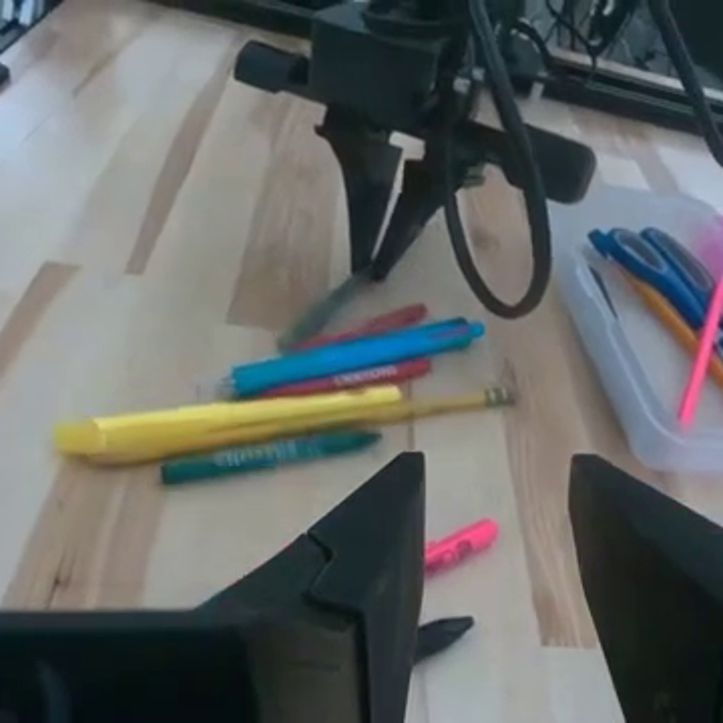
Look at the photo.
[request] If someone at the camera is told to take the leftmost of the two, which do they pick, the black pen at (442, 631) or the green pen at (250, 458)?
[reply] the green pen
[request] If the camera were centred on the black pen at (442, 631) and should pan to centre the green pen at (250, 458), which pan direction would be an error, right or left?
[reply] right
